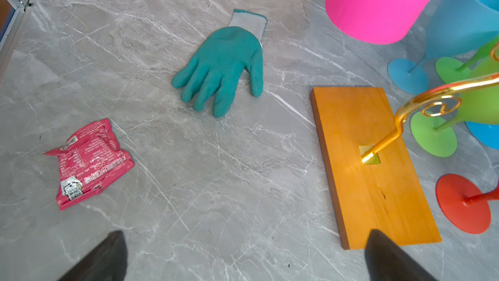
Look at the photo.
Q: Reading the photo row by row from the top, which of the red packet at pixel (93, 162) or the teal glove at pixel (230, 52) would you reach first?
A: The teal glove.
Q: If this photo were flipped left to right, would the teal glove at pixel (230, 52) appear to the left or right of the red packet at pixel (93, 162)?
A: Left.
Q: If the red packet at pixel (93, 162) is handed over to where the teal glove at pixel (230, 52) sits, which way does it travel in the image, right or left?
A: Right.
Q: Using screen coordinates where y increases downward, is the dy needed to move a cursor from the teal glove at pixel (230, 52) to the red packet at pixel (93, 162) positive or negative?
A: Positive.
